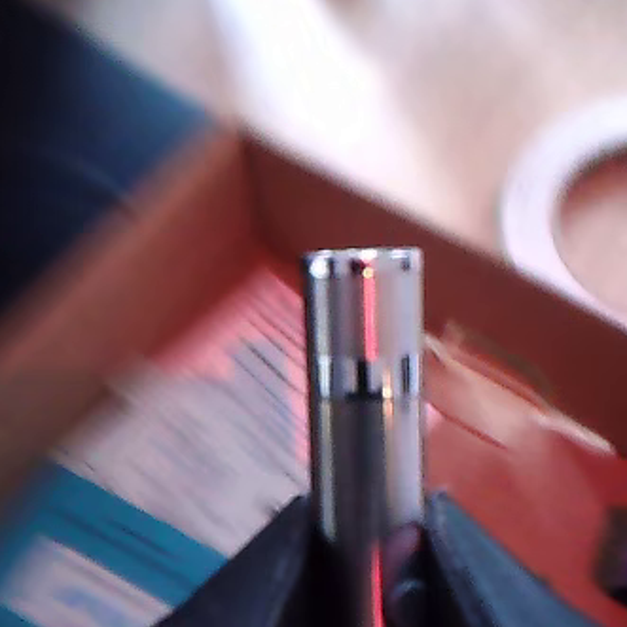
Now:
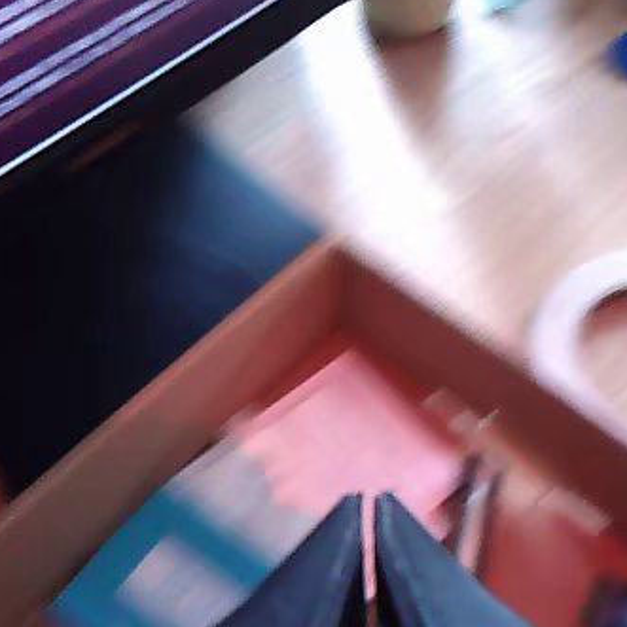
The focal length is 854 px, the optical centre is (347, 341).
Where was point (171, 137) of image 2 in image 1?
[25, 32]
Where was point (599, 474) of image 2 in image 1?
[603, 381]
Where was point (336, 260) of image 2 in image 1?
[243, 153]
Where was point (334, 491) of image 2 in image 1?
[273, 445]
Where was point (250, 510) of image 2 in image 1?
[169, 482]
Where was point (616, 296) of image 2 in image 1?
[597, 162]
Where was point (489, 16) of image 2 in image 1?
out of view
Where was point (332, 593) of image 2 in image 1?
on the gripper
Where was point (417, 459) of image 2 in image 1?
hidden
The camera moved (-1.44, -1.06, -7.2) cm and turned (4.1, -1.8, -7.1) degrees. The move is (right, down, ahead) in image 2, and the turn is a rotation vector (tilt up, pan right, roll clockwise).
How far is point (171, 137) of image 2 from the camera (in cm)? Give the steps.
Same point in image 1: (25, 32)
Lens distortion: small
Without the rotation = (25, 32) rotated by (-4.1, 1.8, 7.1) degrees = (98, 68)
Parallax in x = 98 - 171 = -73 px
Pixels from centre = 98 - 347 = -249 px
Depth = (focal length * move right - pixels from centre * move ahead) / parallax = (854 * (-1.44) - (-249) * (-7.2)) / (-73) = (-1229.76 - 1792.8) / (-73) = -3022.56 / (-73) = 41.4 cm
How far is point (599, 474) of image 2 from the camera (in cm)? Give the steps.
Same point in image 1: (603, 381)
Lens distortion: small
Without the rotation = (603, 381) rotated by (-4.1, 1.8, 7.1) degrees = (624, 477)
Parallax in x = 624 - 599 = 25 px
Pixels from centre = 624 - 347 = 277 px
Depth = (focal length * move right - pixels from centre * move ahead) / parallax = (854 * (-1.44) - 277 * (-7.2)) / 25 = (-1229.76 - (-1994.4)) / 25 = 764.64 / 25 = 30.6 cm
